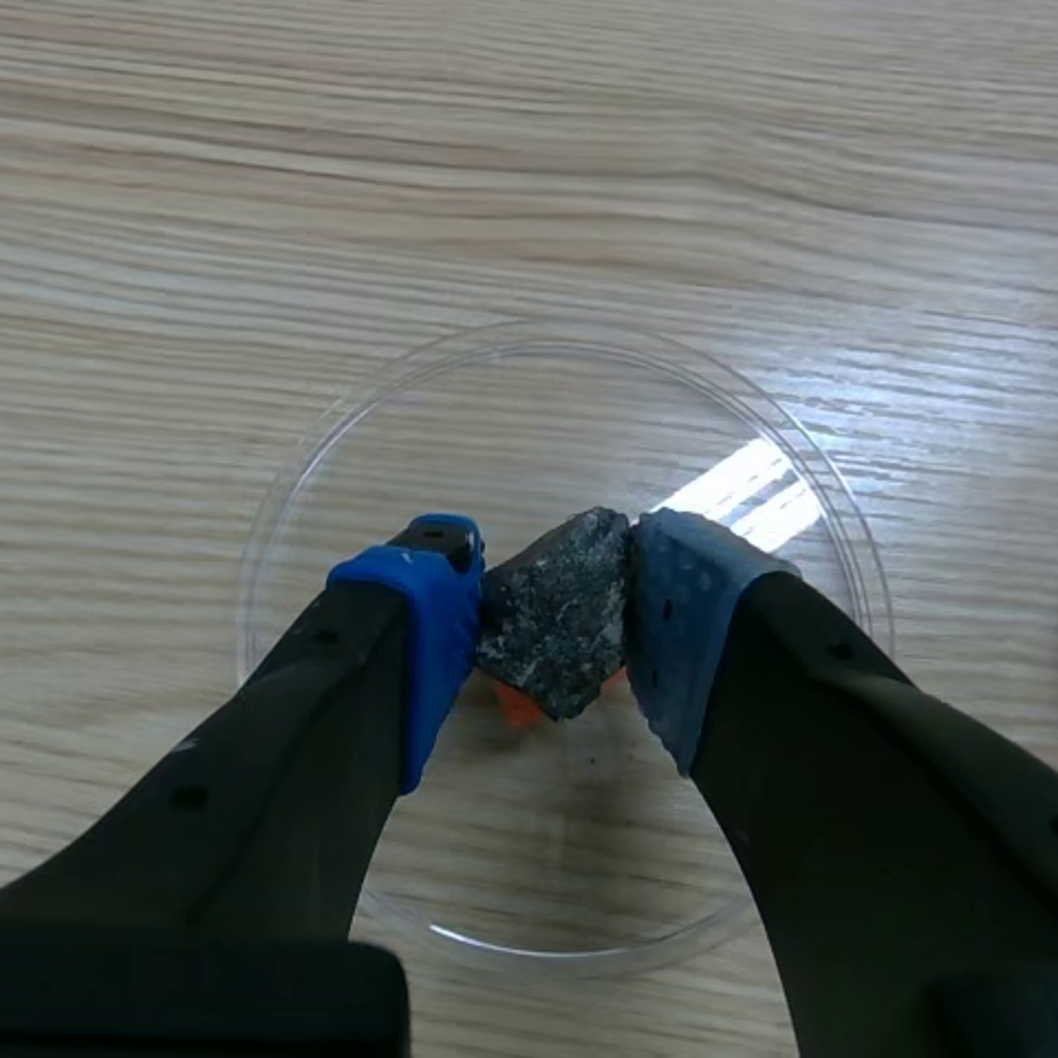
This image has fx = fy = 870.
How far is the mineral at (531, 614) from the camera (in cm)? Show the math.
True size ≈ 2.3 cm
Edge pixels: (481, 612), (622, 620)
Size in the image = sqrt((622 - 481)^2 + (620 - 612)^2) = 141 px
Depth = focal length * true size / size in the image = 870 * 2.3 / 141 = 14.2 cm
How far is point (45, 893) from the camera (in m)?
0.066
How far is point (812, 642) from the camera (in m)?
0.101
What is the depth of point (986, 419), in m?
0.142
